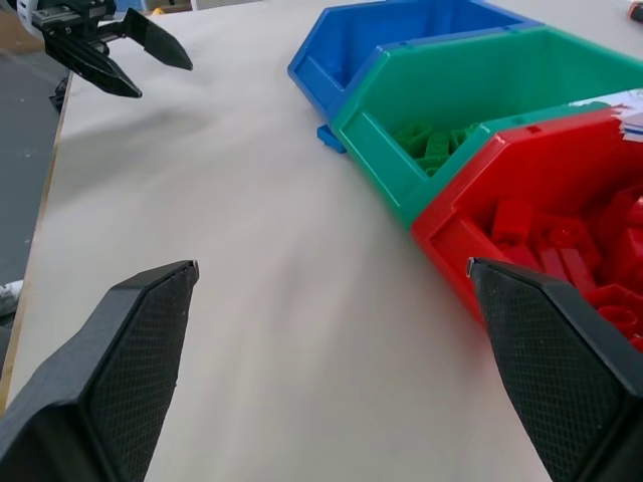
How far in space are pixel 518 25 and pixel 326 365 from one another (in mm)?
295

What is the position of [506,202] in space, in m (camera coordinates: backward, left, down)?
(-0.213, -0.102, -0.020)

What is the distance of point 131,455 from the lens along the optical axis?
0.06 meters

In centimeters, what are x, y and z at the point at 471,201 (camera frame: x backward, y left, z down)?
(-21.0, -8.2, -2.1)

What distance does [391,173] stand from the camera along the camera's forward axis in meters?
0.25

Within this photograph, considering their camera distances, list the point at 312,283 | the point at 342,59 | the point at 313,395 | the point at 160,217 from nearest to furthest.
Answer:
the point at 313,395 → the point at 312,283 → the point at 160,217 → the point at 342,59

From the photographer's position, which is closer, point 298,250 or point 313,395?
point 313,395

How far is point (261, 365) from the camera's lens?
0.20 meters

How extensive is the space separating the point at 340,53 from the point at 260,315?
276 millimetres

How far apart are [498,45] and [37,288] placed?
356mm

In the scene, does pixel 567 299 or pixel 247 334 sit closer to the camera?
pixel 567 299

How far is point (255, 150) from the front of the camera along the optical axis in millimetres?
348

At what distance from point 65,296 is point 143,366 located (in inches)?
7.96

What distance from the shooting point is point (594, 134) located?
8.28 inches

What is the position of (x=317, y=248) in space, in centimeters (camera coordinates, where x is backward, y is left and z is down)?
(-25.9, -0.1, 0.5)

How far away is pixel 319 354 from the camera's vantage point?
205 mm

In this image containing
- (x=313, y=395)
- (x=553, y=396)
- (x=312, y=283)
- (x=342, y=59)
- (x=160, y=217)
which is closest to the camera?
(x=553, y=396)

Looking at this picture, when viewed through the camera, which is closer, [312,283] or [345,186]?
[312,283]

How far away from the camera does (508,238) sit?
20.6cm

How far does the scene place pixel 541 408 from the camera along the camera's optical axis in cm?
7.2

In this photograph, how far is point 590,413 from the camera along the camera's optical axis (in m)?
0.06

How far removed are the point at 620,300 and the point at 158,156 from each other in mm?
340
